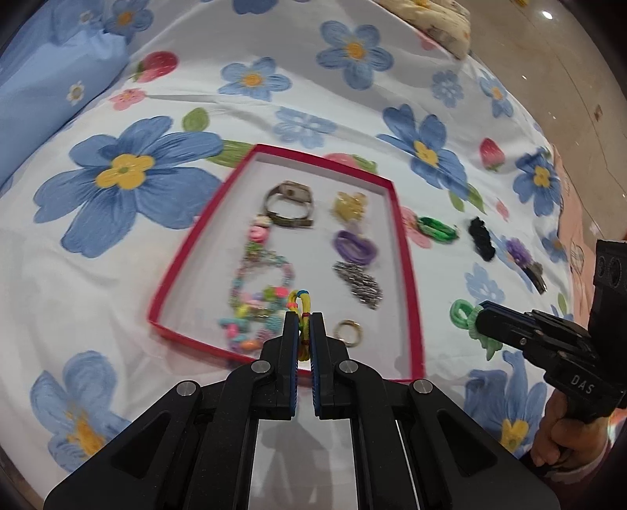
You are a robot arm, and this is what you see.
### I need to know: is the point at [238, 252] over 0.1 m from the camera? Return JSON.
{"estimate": true}

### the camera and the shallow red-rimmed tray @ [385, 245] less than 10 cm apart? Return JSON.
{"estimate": false}

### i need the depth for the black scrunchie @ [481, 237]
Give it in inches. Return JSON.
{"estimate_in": 13.2}

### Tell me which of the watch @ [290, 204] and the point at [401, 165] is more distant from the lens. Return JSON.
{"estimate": "point at [401, 165]"}

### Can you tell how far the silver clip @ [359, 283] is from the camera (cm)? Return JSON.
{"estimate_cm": 23.1}

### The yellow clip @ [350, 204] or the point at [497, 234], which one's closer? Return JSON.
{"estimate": "yellow clip @ [350, 204]"}

